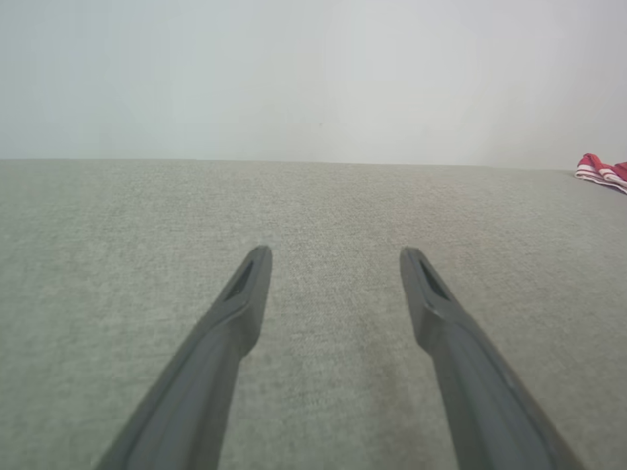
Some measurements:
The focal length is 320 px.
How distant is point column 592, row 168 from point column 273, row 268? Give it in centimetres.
46.4 cm

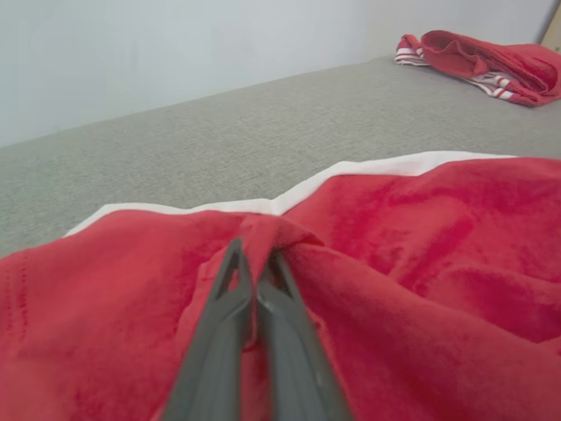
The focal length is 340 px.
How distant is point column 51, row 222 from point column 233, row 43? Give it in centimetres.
45.6 cm

